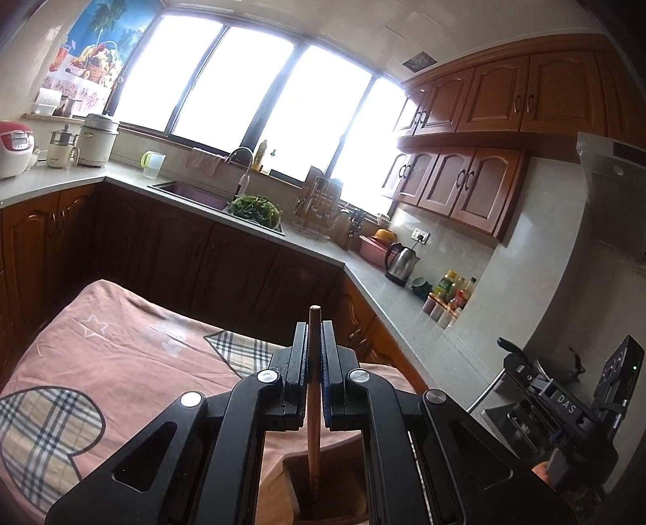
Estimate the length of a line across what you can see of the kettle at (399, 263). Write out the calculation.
Physical size ≈ 19.7 cm
Edge pixels: (385, 255), (412, 271)
Size in the image = √((412 − 385)² + (271 − 255)²) = 31 px
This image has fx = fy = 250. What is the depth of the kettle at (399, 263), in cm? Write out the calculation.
Distance from the camera = focal length × physical size / size in the image = 250 × 19.7 / 31 = 158.9 cm
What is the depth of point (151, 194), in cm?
103.4
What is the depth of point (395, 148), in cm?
177.0
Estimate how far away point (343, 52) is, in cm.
148.1
